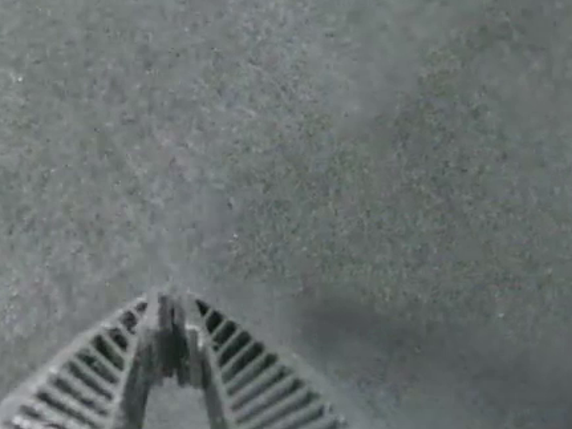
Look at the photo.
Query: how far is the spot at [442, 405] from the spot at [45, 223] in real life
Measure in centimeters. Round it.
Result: Roughly 11cm.
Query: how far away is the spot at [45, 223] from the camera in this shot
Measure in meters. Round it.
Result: That's 0.16m.
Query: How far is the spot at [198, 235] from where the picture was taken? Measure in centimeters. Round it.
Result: About 16cm.
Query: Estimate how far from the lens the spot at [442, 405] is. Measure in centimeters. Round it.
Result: Looks like 15cm.
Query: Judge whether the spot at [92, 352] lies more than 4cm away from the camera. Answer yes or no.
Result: Yes.
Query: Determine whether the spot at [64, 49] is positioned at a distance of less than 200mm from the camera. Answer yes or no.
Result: Yes.
